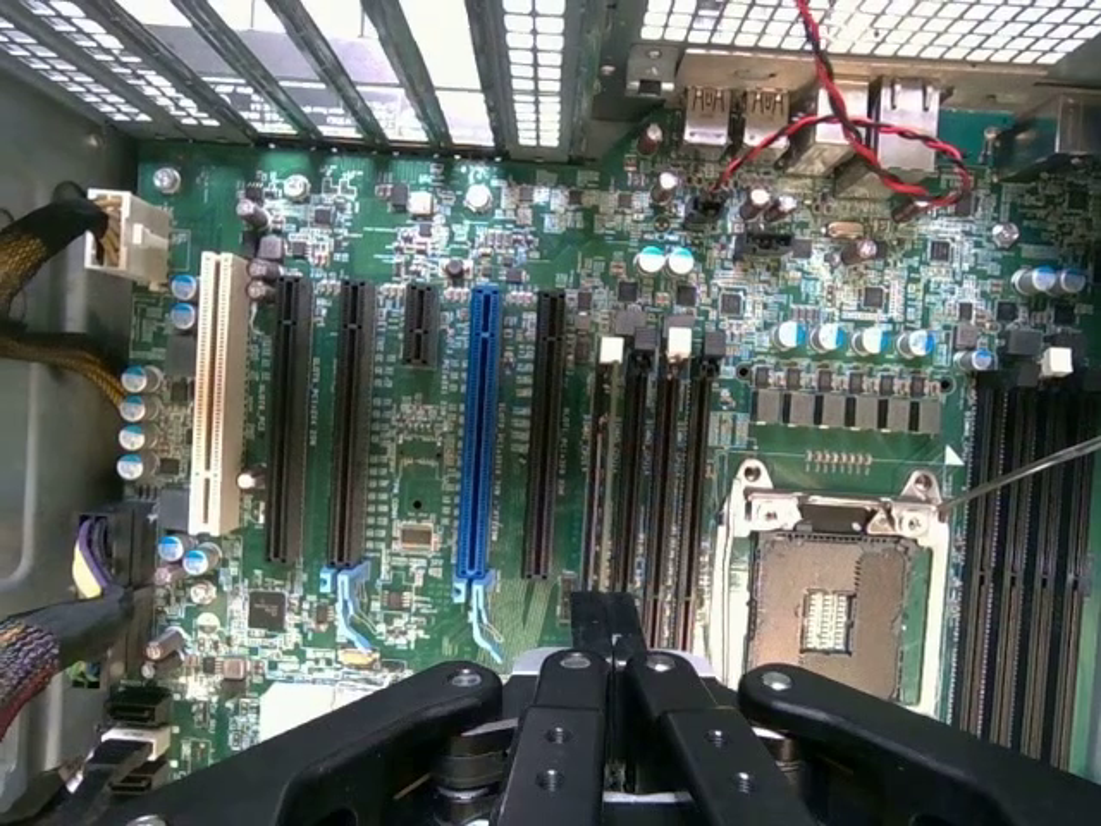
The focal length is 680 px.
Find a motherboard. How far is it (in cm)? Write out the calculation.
Position in the image: (449, 394)
Opposite edges: (120, 461), (975, 412)
Span in the image = sqrt((975 - 120)**2 + (461 - 412)**2) = 856 px
True span ~ 27.4 cm
Depth = focal length * true span / span in the image = 680 * 27.4 / 856 = 21.8 cm
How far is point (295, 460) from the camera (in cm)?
21.6
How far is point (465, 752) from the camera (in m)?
0.10
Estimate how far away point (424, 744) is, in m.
0.10
